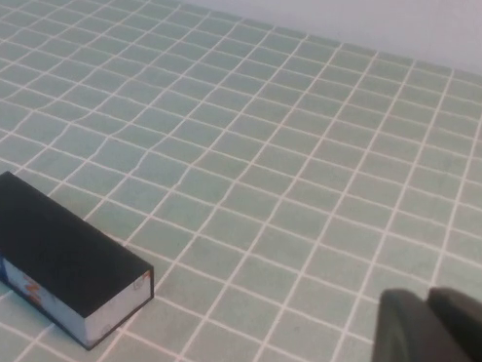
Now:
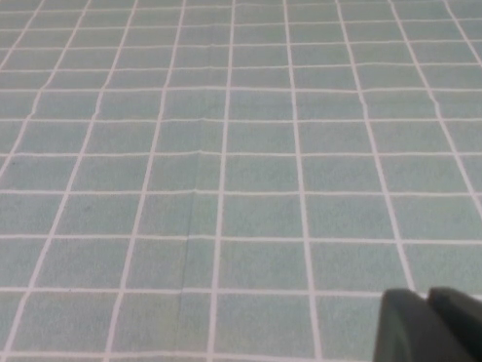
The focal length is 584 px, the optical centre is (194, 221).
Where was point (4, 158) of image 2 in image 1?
[242, 254]
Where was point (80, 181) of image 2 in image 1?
[296, 300]
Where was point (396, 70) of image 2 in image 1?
out of view
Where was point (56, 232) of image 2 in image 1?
[270, 342]
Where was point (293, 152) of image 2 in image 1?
out of view
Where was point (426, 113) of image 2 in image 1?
out of view
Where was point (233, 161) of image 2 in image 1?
hidden
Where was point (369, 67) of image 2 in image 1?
out of view
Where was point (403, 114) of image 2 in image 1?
out of view
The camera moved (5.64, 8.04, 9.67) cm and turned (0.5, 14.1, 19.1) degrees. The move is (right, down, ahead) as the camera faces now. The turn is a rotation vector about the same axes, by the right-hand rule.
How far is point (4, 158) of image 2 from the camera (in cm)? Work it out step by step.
Same point in image 1: (242, 254)
Lens distortion: small
Without the rotation = (242, 254) rotated by (-0.5, -14.1, -19.1) degrees = (109, 266)
Disparity in y = 266 - 158 = 108 px
Pixels from centre = 266 - 221 = 45 px
Depth = (focal length · move down - pixels from centre · move ahead) / disparity = (584 · 8.04 - 45 · 9.67) / 108 = (4695.36 - 435.15) / 108 = 4260.21 / 108 = 39.4 cm
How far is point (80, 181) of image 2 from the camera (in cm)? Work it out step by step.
Same point in image 1: (296, 300)
Lens distortion: small
Without the rotation = (296, 300) rotated by (-0.5, -14.1, -19.1) degrees = (175, 290)
Disparity in y = 290 - 181 = 109 px
Pixels from centre = 290 - 221 = 69 px
Depth = (focal length · move down - pixels from centre · move ahead) / disparity = (584 · 8.04 - 69 · 9.67) / 109 = (4695.36 - 667.23) / 109 = 4028.13 / 109 = 37.0 cm
